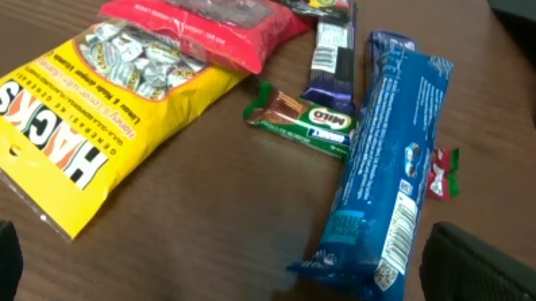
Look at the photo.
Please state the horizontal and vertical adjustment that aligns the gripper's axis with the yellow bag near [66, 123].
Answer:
Left 8.5 cm; down 5.4 cm
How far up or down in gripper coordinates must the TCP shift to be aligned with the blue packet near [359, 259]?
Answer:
Down 8.6 cm
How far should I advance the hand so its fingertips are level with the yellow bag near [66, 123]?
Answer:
14.2 cm
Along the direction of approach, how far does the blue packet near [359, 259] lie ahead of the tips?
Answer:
7.5 cm
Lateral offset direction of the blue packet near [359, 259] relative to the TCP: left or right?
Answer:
Right
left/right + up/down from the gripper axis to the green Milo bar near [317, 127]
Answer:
Right 6.4 cm; down 7.4 cm
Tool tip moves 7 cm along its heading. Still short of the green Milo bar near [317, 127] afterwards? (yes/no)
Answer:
Yes
